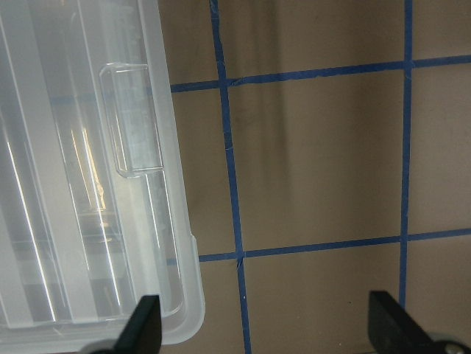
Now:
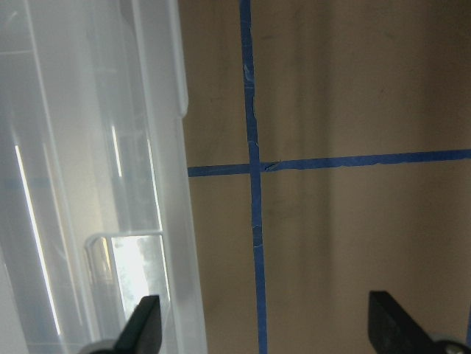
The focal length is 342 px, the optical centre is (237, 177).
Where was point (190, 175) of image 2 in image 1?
[172, 91]
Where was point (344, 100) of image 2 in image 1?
[288, 26]
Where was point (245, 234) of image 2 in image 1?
[218, 139]
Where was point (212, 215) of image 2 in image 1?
[191, 124]
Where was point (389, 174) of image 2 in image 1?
[327, 85]
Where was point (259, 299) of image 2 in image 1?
[232, 193]
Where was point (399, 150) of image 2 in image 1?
[334, 65]
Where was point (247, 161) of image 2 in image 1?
[217, 78]
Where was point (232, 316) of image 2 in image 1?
[211, 210]
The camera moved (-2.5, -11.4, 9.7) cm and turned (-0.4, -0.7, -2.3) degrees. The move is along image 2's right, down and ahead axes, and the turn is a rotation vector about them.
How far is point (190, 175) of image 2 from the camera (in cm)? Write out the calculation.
Same point in image 1: (172, 91)
Lens distortion: small
Without the rotation = (172, 91) rotated by (0.4, 0.7, 2.3) degrees = (180, 86)
Parallax in y = 86 − 175 = -89 px
Pixels from centre = 86 − 177 = -91 px
Depth = (focal length × move down − pixels from centre × move ahead) / parallax = (342 × (-11.4) − (-91) × 9.7) / (-89) = (-3898.8 − (-882.7)) / (-89) = -3016.1 / (-89) = 33.9 cm
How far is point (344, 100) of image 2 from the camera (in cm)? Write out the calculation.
Same point in image 1: (288, 26)
Lens distortion: small
Without the rotation = (288, 26) rotated by (0.4, 0.7, 2.3) degrees = (299, 25)
Parallax in y = 25 − 100 = -75 px
Pixels from centre = 25 − 177 = -152 px
Depth = (focal length × move down − pixels from centre × move ahead) / parallax = (342 × (-11.4) − (-152) × 9.7) / (-75) = (-3898.8 − (-1474.4)) / (-75) = -2424.4 / (-75) = 32.3 cm
